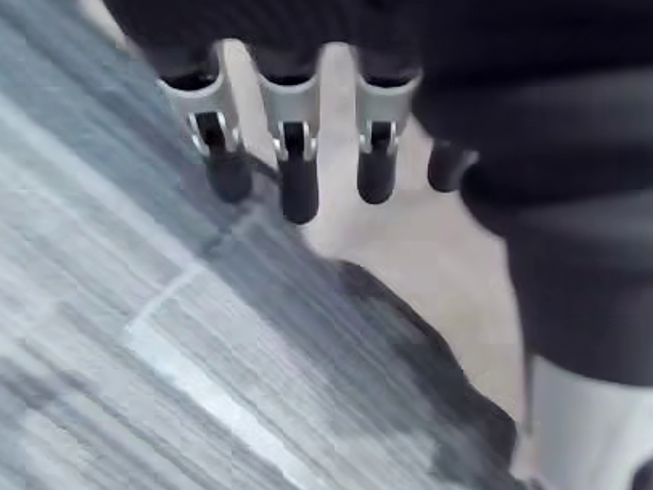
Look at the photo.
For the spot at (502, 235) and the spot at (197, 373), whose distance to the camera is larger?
spot at (197, 373)

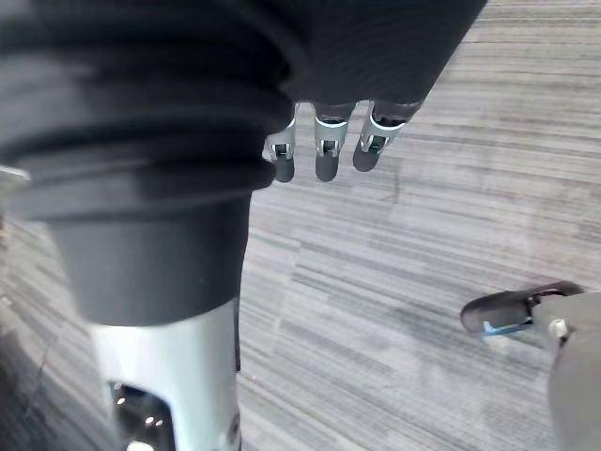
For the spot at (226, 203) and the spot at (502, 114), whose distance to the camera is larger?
spot at (502, 114)

